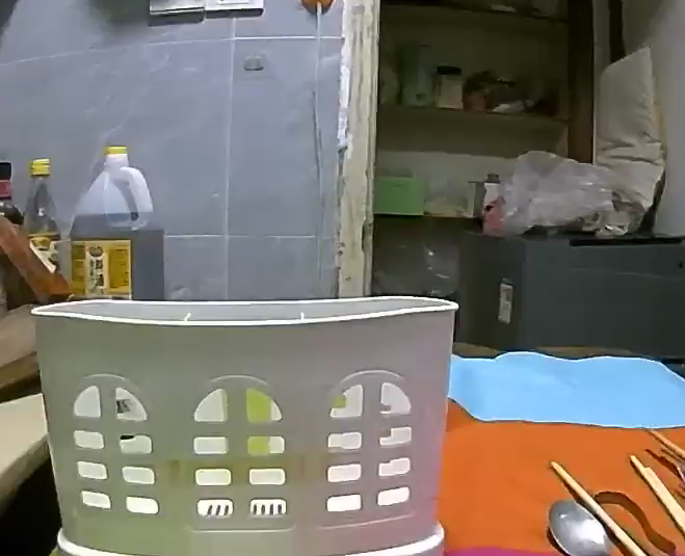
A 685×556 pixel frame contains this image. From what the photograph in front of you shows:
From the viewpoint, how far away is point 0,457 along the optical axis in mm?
387

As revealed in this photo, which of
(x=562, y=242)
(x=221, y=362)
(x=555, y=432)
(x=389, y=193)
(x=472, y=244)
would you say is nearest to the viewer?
(x=221, y=362)

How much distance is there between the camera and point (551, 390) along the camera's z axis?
1.794 feet

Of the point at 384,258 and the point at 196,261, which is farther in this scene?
the point at 384,258

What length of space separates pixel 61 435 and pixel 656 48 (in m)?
1.883

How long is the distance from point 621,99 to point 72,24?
153.7 centimetres

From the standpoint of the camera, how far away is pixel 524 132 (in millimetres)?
2190

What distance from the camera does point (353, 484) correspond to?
0.832 ft

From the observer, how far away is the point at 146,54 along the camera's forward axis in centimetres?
89.4

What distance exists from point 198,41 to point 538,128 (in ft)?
5.219

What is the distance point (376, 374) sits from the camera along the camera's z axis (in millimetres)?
252

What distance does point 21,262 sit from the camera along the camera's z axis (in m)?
0.741

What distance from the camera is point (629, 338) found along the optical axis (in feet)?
4.320

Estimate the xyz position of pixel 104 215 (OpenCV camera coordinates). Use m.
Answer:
(-0.326, -0.095, 0.840)

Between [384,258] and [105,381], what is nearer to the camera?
[105,381]

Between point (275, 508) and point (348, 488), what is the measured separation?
31 mm

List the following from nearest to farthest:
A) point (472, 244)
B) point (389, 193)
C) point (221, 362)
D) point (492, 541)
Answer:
point (221, 362) < point (492, 541) < point (472, 244) < point (389, 193)

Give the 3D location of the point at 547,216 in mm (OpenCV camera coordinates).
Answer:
(465, -152, 1414)

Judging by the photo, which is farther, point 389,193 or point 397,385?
point 389,193

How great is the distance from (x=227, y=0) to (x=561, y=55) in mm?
1631

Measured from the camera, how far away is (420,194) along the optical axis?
6.823 feet

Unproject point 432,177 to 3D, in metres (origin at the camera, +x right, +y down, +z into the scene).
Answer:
(0.313, -0.360, 2.218)

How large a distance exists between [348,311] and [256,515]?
0.352ft
